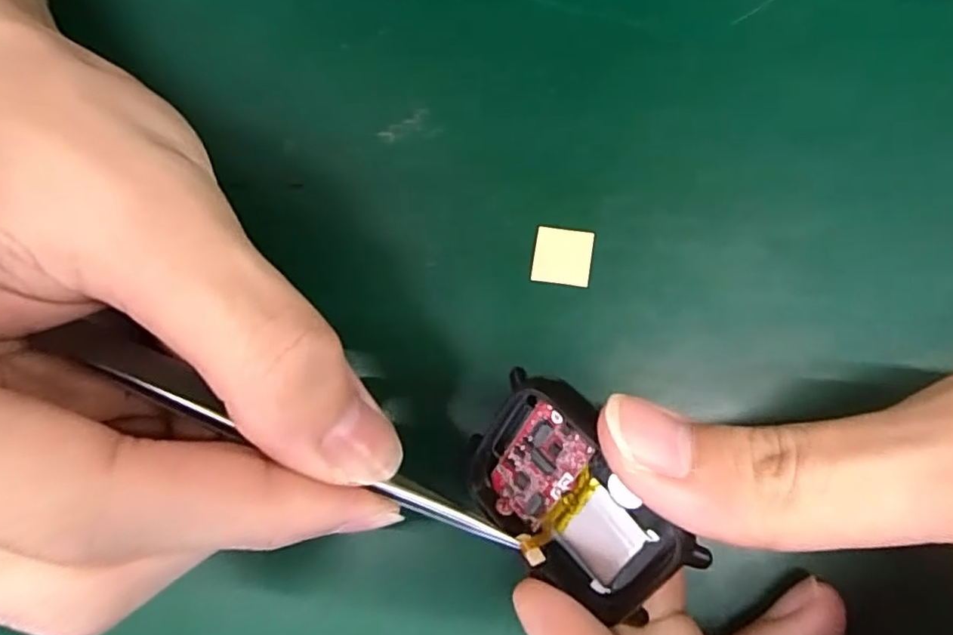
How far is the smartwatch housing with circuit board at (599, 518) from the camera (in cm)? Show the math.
Edges: (510, 373), (670, 578)
Actual size ~ 5.4 cm
Apparent size = sqrt((670 - 510)**2 + (578 - 373)**2) = 260 px
Focal length ~ 570 px
Depth = focal length * actual size / apparent size = 570 * 5.4 / 260 = 11.8 cm
